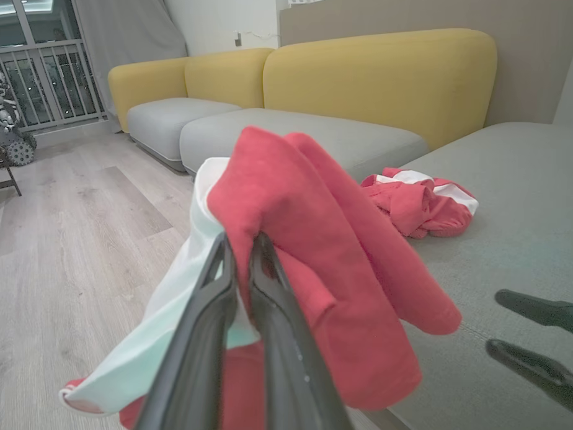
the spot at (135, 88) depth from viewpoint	2.53 m
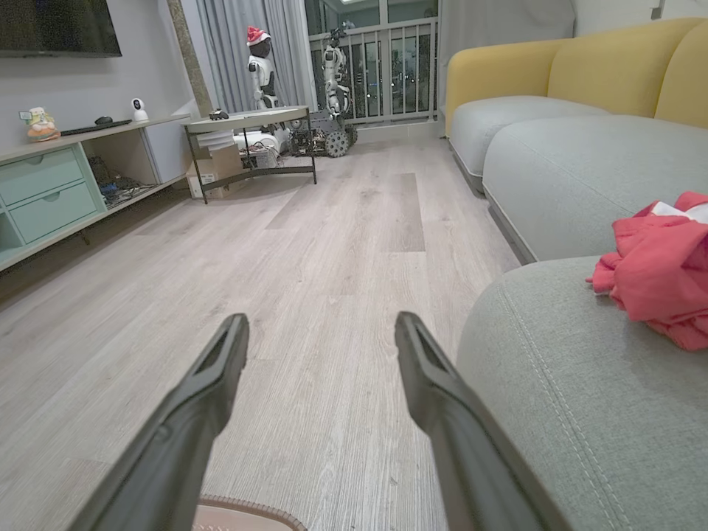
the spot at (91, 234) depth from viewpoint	1.98 m
